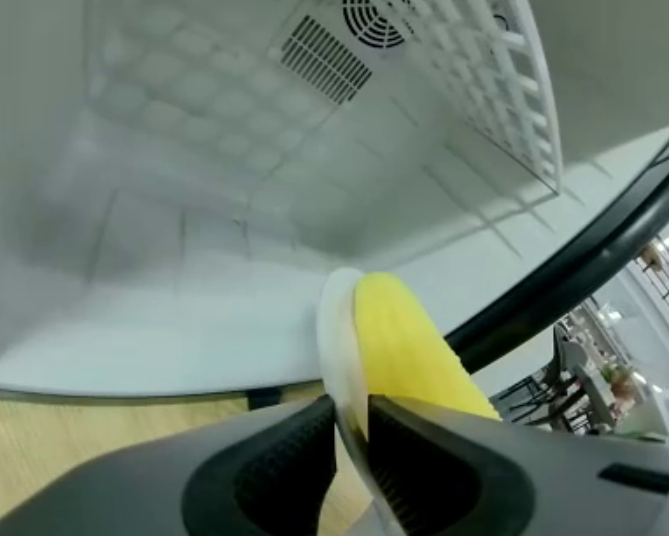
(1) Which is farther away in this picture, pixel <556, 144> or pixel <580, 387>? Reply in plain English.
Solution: It would be pixel <580, 387>.
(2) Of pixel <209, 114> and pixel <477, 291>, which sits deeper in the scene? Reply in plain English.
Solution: Pixel <477, 291>, by depth.
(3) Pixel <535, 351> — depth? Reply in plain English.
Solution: About 256 mm.
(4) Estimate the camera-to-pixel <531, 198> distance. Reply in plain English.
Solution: It's 227 mm away.
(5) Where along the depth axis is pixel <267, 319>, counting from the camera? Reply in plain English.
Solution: 220 mm, roughly.
